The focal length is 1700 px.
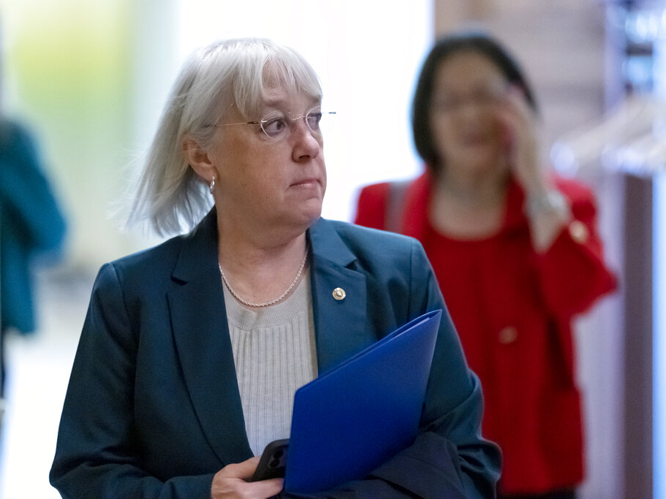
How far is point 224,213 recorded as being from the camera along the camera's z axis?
9.01 ft

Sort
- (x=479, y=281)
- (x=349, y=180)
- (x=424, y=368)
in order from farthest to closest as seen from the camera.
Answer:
1. (x=349, y=180)
2. (x=479, y=281)
3. (x=424, y=368)

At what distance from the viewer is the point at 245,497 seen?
2.33m

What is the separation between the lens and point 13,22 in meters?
7.49

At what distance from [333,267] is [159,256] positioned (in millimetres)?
285

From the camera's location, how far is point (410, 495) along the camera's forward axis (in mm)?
2429

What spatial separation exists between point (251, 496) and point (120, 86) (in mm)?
5522

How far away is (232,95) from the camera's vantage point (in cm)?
253

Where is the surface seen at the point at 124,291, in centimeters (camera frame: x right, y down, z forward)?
(-32, 6, 264)

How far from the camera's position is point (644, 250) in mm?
6921

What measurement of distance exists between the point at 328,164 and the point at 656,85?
12.9 feet

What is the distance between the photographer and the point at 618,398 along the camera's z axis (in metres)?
7.11

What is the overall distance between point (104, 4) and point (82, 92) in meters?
0.41

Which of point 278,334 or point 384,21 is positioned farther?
point 384,21

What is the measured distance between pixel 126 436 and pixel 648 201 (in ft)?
15.1

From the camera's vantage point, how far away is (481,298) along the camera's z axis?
466 centimetres

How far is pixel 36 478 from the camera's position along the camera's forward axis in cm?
627

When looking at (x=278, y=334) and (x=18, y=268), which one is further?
(x=18, y=268)

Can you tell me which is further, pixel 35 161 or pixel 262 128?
pixel 35 161

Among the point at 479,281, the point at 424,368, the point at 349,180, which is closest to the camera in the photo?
the point at 424,368

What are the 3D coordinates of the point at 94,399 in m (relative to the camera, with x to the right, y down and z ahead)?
(-0.36, 0.22, 2.55)

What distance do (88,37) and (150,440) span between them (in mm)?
5326

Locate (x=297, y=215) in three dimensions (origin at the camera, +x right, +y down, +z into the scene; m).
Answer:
(-0.05, -0.05, 2.54)
